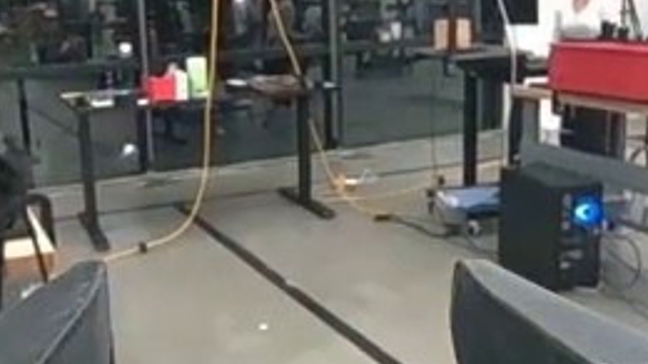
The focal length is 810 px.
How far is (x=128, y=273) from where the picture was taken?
4.100 m

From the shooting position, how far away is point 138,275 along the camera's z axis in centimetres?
405.9

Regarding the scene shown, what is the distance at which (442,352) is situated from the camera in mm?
3232

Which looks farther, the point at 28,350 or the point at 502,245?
the point at 502,245

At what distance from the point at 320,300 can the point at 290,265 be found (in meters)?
0.465

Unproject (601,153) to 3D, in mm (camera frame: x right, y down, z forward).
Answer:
(1263, -136, 3931)

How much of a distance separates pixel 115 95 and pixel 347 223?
1.545 meters

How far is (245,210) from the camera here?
17.000 feet

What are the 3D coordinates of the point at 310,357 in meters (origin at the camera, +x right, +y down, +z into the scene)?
(-0.065, 0.681, 3.200)

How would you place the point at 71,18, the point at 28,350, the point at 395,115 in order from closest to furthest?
the point at 28,350
the point at 71,18
the point at 395,115

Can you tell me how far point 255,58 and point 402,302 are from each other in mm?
2413

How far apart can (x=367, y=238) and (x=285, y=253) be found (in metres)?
0.499

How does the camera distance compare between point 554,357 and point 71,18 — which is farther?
point 71,18

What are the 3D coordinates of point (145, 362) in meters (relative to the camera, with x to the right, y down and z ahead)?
(-0.705, 0.707, 3.144)

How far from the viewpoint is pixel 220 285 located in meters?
3.944

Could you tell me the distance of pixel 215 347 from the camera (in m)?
3.270

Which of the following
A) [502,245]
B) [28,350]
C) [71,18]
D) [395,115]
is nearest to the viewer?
[28,350]

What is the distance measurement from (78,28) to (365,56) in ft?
6.489

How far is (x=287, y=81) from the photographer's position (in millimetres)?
5333

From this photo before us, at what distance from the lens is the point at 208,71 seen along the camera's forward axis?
4.818 meters

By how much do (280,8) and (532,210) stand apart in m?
2.457

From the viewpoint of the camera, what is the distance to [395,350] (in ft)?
10.664
